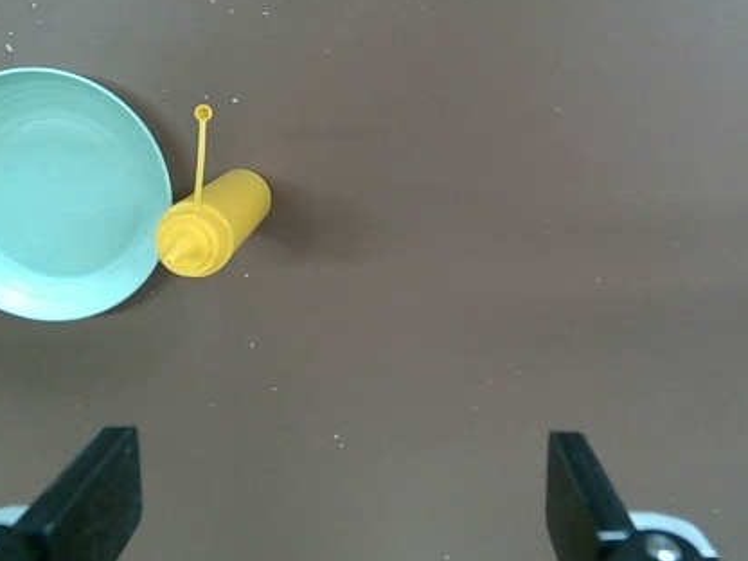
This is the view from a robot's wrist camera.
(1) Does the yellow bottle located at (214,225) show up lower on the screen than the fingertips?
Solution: No.
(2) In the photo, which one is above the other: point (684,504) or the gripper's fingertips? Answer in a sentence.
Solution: In the photo, the gripper's fingertips are above point (684,504).
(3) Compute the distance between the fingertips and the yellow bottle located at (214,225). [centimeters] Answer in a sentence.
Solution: The yellow bottle located at (214,225) is located 27.1 cm from the end effector's fingertips.
